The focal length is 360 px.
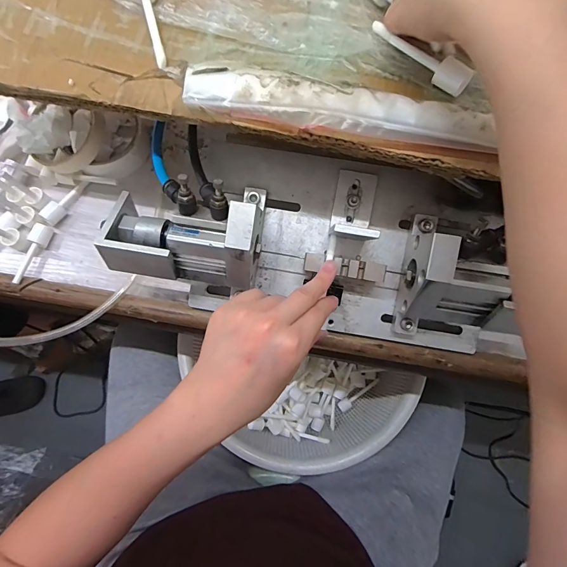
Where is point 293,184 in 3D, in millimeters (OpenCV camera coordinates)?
(10, -93, 336)

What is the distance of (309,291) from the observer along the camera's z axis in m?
0.27

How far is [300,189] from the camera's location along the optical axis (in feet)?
1.10

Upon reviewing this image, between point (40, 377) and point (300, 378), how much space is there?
2.809 ft

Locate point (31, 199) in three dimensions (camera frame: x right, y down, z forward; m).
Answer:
(-0.265, -0.088, 0.377)

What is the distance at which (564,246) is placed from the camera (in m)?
0.16

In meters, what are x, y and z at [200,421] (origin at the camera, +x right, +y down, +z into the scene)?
(-0.056, 0.093, 0.242)

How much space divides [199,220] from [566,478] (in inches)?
10.59

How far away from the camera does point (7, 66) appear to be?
264 millimetres

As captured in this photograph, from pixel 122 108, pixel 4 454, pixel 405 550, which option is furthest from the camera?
pixel 4 454

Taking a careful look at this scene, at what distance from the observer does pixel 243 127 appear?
0.828 ft

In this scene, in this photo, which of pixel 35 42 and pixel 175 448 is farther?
pixel 35 42

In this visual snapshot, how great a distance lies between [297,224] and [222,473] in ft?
1.10

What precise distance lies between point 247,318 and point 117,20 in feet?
0.81

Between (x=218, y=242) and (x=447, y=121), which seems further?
(x=218, y=242)

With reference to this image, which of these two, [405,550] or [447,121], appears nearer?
[447,121]

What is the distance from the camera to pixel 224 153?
0.33m

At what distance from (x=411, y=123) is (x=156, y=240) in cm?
21.5

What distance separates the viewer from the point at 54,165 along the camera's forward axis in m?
0.36

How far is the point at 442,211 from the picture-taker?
33.0cm

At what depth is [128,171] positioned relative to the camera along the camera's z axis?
39.1 cm

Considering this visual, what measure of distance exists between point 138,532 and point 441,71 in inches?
21.04

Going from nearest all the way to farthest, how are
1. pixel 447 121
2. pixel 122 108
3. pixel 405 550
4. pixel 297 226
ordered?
pixel 447 121 < pixel 122 108 < pixel 297 226 < pixel 405 550
